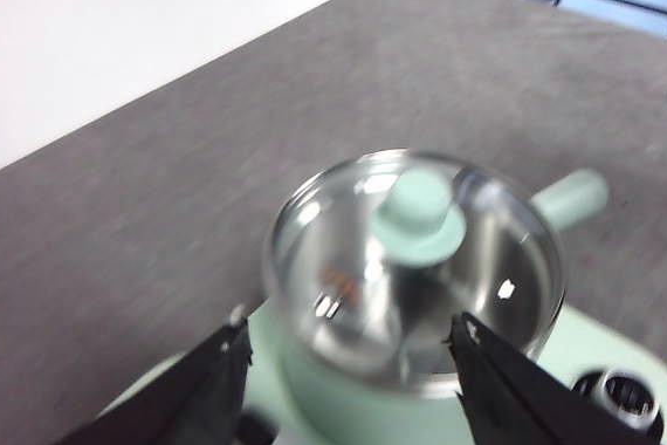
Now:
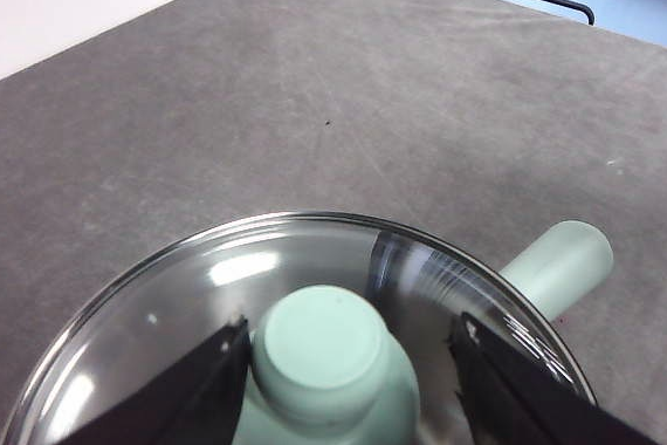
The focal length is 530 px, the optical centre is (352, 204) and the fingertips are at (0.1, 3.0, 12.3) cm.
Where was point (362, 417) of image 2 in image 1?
[437, 229]
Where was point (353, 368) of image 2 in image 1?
[435, 201]
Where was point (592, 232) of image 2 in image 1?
[597, 178]
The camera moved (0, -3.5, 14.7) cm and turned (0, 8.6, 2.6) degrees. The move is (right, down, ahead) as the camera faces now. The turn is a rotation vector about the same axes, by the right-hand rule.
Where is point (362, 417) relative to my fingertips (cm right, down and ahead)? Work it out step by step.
Match in image 1: (437, 229)
Lens distortion: small
Corrected for the turn = (437, 229) rotated by (0, -8.6, -2.6) degrees = (358, 227)
Parallax in y = 227 - 417 = -190 px
Pixels from centre = 227 - 204 = 23 px
Depth = (focal length * move down - pixels from centre * move ahead) / parallax = (530 * (-3.5) - 23 * 14.7) / (-190) = (-1855 - 338.1) / (-190) = -2193.1 / (-190) = 11.5 cm
Right of the camera = (x - centre x) * depth / focal length = (362 - 352) * 11.5 / 530 = 0.2 cm
Down from the camera = (y - centre y) * depth / focal length = (417 - 204) * 11.5 / 530 = 4.6 cm
Offset = (right, down, depth) - fingertips = (0.2, 4.6, 11.5) - (0.1, 3.0, 12.3) = (0.1, 1.6, -0.8) cm
Between the fingers? maybe
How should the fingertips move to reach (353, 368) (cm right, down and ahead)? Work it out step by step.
Match in image 1: (435, 201)
Lens distortion: small
Corrected for the turn = (435, 201) rotated by (0, -8.6, -2.6) degrees = (355, 199)
Parallax in y = 199 - 368 = -169 px
Pixels from centre = 199 - 204 = -5 px
Depth = (focal length * move down - pixels from centre * move ahead) / parallax = (530 * (-3.5) - (-5) * 14.7) / (-169) = (-1855 - (-73.5)) / (-169) = -1781.5 / (-169) = 10.5 cm
Right of the camera = (x - centre x) * depth / focal length = (353 - 352) * 10.5 / 530 = 0.0 cm
Down from the camera = (y - centre y) * depth / focal length = (368 - 204) * 10.5 / 530 = 3.2 cm
Offset = (right, down, depth) - fingertips = (0.0, 3.2, 10.5) - (0.1, 3.0, 12.3) = (-0.1, 0.2, -1.8) cm
Between the fingers? yes
